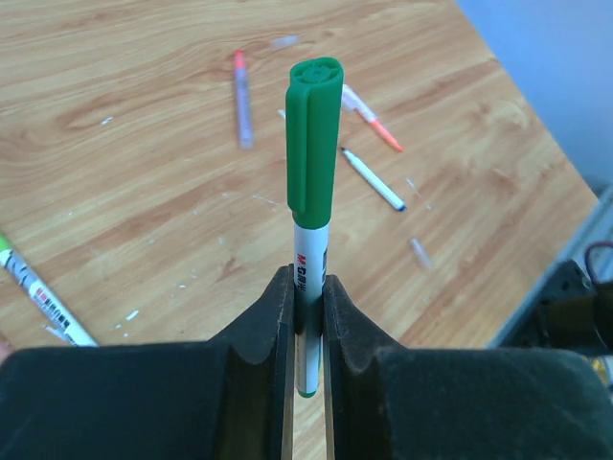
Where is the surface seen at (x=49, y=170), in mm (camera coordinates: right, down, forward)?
(-186, -45, 261)

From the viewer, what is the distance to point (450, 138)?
44.7 cm

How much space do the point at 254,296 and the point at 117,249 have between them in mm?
104

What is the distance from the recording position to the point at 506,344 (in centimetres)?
37.8

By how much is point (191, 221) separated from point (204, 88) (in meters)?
0.13

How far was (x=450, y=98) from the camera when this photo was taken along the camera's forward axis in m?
0.47

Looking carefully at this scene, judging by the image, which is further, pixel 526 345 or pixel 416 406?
pixel 526 345

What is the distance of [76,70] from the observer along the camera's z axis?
29.0cm

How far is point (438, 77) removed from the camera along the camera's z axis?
0.48 metres

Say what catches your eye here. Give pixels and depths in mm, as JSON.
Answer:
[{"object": "green pen cap", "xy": [313, 134], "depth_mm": 82}]

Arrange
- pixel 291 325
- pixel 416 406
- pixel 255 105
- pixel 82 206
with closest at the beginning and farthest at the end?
1. pixel 416 406
2. pixel 291 325
3. pixel 82 206
4. pixel 255 105

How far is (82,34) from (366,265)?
30.7cm

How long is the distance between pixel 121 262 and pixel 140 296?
28 mm

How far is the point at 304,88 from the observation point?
7.7 cm

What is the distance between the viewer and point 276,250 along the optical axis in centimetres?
31.2

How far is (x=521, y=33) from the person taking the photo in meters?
0.56

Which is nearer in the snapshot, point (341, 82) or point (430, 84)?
point (341, 82)

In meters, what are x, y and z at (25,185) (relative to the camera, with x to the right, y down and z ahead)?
(-0.196, -0.033, 0.252)
